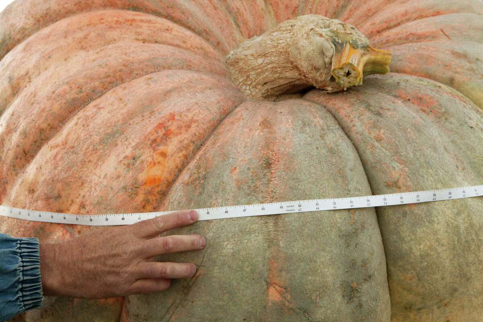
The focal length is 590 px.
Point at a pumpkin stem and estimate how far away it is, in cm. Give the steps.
Position in the image: (304, 58)
Opposite edges: (228, 67), (389, 52)
Apparent size = sqrt((389 - 228)**2 + (67 - 52)**2) = 162 px
Real size ~ 26.0 cm
Distance from the camera = focal length * real size / apparent size = 590 * 26.0 / 162 = 94.7 cm
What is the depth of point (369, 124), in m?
0.85
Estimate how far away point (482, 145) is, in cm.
87.6
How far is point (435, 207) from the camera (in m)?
0.80
